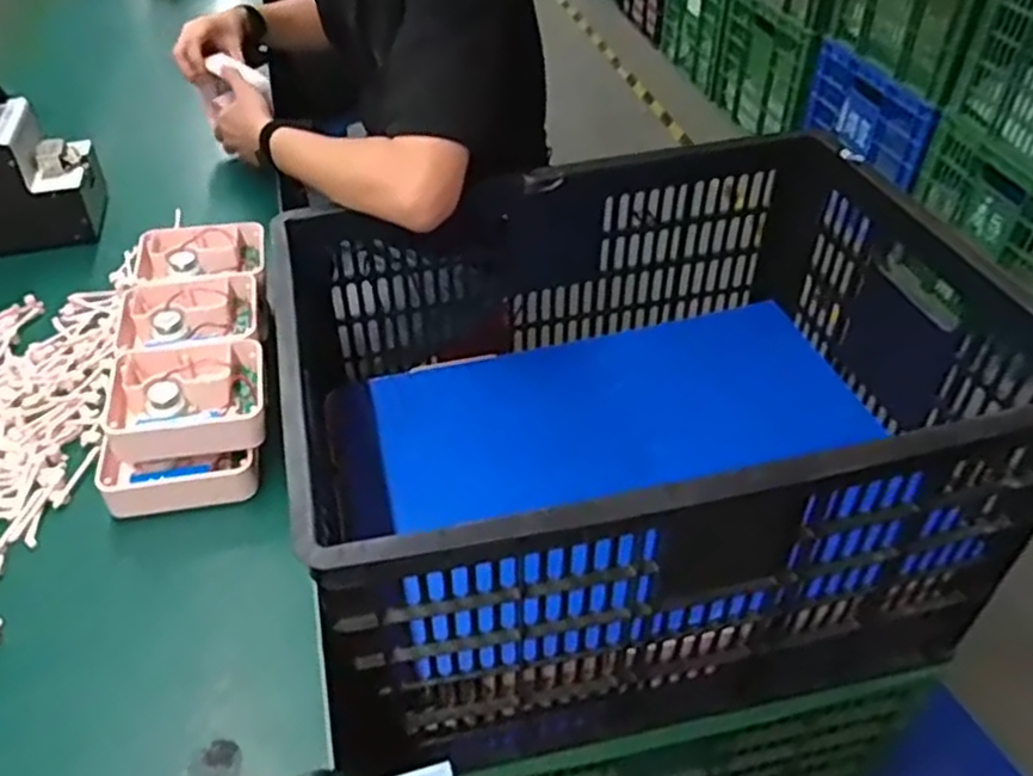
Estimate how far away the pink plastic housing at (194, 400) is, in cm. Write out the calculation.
Endpoints: (106, 403), (264, 403)
Actual span ≈ 13.7 cm
Apparent span = 264 − 106 = 158 px
Focal length ≈ 820 px
Depth = focal length × actual span / apparent span = 820 × 13.7 / 158 = 71.1 cm
